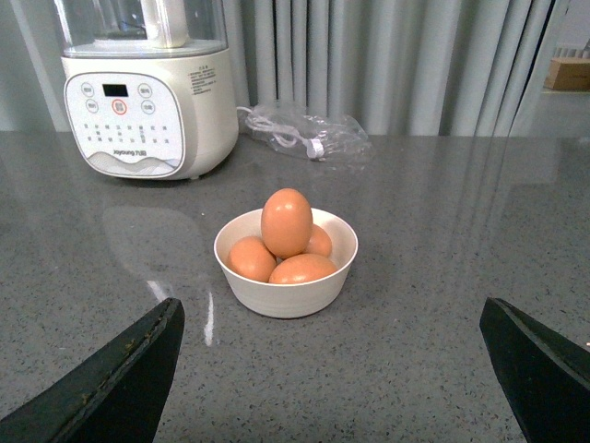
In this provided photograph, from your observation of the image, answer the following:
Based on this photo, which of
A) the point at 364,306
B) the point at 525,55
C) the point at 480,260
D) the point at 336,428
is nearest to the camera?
the point at 336,428

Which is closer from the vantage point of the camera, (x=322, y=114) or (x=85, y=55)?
(x=85, y=55)

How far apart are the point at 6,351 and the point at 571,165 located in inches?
29.21

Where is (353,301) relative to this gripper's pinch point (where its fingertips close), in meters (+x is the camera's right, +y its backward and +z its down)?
(0.041, -0.211, 0.041)

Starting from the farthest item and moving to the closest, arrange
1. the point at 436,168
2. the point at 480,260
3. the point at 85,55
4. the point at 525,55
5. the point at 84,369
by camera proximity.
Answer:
the point at 525,55 > the point at 436,168 > the point at 85,55 > the point at 480,260 > the point at 84,369

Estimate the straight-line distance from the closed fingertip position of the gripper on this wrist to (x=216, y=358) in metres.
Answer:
0.188

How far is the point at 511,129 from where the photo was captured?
0.715 m

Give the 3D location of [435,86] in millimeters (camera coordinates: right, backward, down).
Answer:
(257, -671, -257)

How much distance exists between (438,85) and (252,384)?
2.068ft

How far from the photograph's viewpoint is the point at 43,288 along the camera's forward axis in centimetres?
32.7

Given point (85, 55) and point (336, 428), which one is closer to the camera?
point (336, 428)

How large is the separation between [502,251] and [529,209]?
0.118 meters

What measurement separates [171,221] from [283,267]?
0.664 feet

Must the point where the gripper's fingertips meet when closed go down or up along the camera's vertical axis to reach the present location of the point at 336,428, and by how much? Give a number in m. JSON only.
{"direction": "down", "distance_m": 0.098}

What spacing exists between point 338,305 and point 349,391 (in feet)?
0.266

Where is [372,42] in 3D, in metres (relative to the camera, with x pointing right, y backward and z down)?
(0.138, -0.652, -0.328)

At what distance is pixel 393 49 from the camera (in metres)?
0.643

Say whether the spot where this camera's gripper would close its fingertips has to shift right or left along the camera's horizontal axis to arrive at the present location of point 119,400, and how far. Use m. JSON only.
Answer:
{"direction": "left", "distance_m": 0.043}

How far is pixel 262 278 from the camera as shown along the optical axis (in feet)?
0.965

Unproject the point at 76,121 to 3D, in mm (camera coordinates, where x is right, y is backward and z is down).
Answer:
(-278, -460, -133)

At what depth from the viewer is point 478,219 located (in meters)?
0.432

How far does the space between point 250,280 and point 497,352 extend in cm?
19.2

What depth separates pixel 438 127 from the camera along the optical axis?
0.721m

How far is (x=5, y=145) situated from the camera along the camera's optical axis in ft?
2.264

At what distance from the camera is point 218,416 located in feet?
0.734

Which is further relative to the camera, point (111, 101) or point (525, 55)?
point (525, 55)

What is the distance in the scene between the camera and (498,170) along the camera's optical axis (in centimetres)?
56.2
